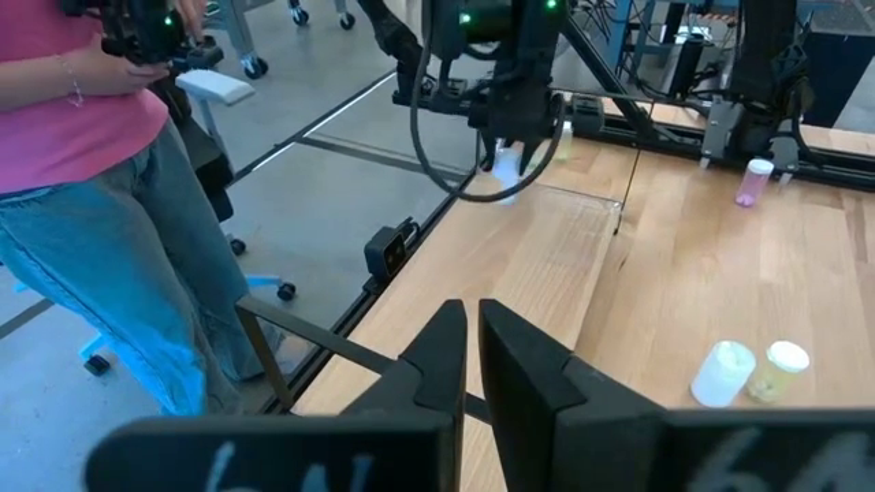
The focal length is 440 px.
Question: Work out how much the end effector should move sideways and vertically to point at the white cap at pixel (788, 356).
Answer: Right: 0.284 meters, down: 0.160 meters.

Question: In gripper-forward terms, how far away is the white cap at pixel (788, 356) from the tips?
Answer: 0.213 meters.

